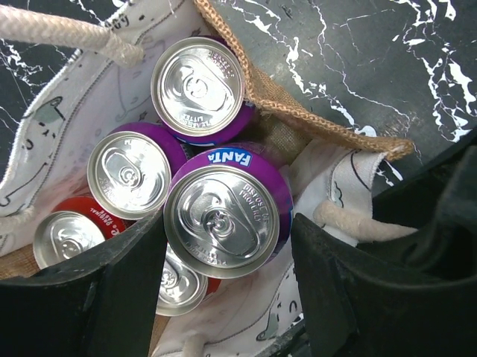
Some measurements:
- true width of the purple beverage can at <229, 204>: 0.06 metres.
